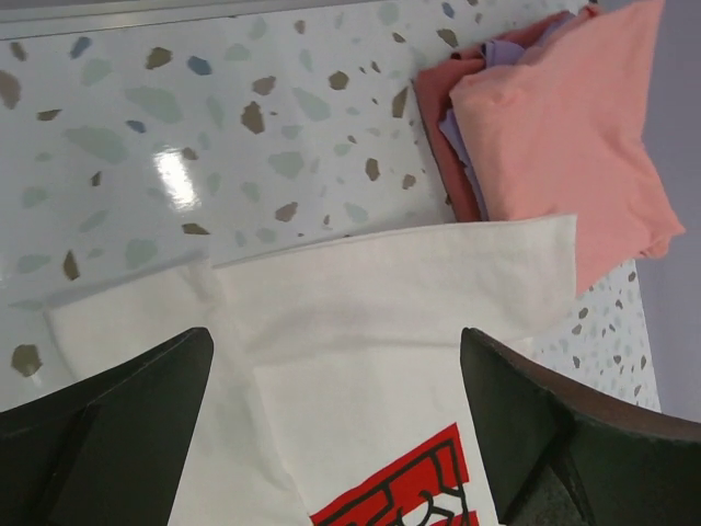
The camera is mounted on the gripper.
[request] In three-dimensional space, how far apart are the surface at <474, 374> and the surface at <489, 390>? In centimetres, please. Return JSON.
[reply] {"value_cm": 1.4}
[request] Is the surface at <656, 375> nearer to the camera than the surface at <489, 390>, or the other way round? Return JSON.
[reply] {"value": "surface at <489, 390>"}
[request] The surface at <460, 254> is how far from the surface at <633, 127>? In centimetres, please. Return JSON.
[reply] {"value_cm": 22.5}
[request] Quick one: depth of the surface at <328, 180>? In centimetres, please. Return JSON.
[reply] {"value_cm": 34.4}
[request] From where this photo was taken, how far away is the surface at <460, 254>? In centimetres, please. Return JSON.
[reply] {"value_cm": 36.5}
[request] Find the distance between the surface at <328, 180> and the surface at <656, 375>. In centimetres, please. Return JSON.
[reply] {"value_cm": 59.3}
